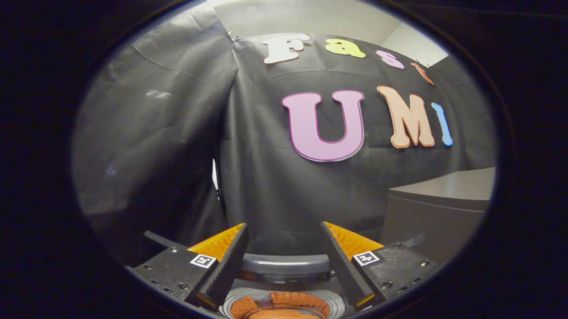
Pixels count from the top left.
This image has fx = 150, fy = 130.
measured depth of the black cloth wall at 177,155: 26 cm
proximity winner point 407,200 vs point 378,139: Point 407,200
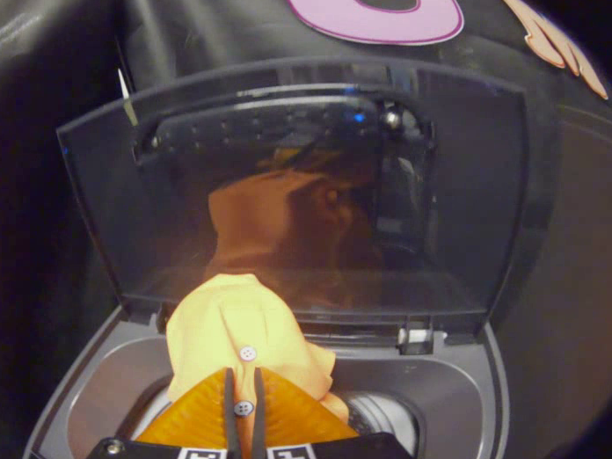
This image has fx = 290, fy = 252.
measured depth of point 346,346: 22 cm
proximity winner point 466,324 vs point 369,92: Point 369,92
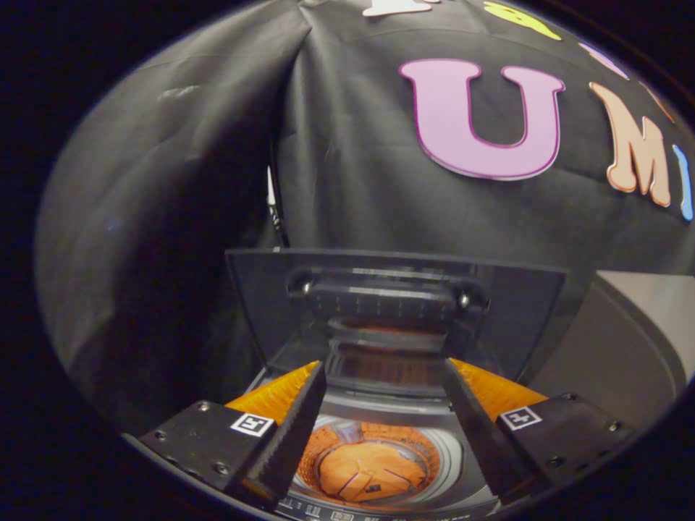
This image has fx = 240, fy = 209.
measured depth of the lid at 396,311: 19 cm
